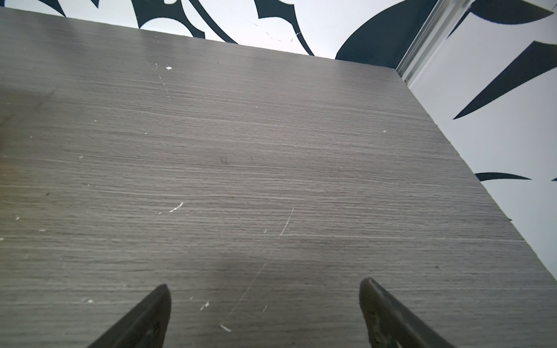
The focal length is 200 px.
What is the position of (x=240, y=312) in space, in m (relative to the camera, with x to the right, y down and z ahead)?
(-0.020, 0.082, 0.123)

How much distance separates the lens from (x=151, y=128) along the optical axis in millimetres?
202

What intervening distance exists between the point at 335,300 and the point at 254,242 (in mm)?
67

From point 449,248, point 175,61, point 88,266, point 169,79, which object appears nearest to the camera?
point 88,266

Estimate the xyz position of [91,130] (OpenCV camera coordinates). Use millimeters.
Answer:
(-176, -39, 190)

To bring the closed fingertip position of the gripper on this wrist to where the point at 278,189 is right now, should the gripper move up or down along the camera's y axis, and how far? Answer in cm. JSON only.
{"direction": "up", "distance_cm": 3.6}

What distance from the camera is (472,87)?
300mm

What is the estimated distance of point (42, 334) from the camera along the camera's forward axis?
0.105 metres

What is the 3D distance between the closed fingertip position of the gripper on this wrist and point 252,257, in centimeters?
5.0

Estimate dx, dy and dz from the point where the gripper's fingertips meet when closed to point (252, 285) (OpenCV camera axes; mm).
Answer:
(-12, 21, 38)

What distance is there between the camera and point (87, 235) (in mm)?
135

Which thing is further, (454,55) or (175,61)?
(454,55)

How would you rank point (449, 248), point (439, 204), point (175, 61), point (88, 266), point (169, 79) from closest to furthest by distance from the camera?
point (88, 266), point (449, 248), point (439, 204), point (169, 79), point (175, 61)

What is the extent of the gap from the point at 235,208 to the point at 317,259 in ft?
0.247

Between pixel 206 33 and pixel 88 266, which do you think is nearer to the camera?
pixel 88 266

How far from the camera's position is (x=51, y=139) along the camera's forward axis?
0.581 ft

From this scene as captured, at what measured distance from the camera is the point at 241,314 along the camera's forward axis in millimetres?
122

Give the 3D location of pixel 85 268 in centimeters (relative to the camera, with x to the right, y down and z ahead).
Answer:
(-11.9, 5.7, 12.4)

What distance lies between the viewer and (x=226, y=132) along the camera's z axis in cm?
21.4

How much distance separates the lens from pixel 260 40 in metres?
0.374

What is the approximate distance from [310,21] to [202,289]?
1.375ft

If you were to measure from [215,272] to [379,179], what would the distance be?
0.599ft

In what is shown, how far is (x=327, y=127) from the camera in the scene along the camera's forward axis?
24.9cm

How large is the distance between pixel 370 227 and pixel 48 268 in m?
0.233

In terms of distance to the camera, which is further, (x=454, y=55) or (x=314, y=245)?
(x=454, y=55)

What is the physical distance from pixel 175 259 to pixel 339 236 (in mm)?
126

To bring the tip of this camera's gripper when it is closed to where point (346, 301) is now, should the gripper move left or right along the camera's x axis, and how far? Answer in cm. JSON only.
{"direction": "right", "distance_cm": 5.3}
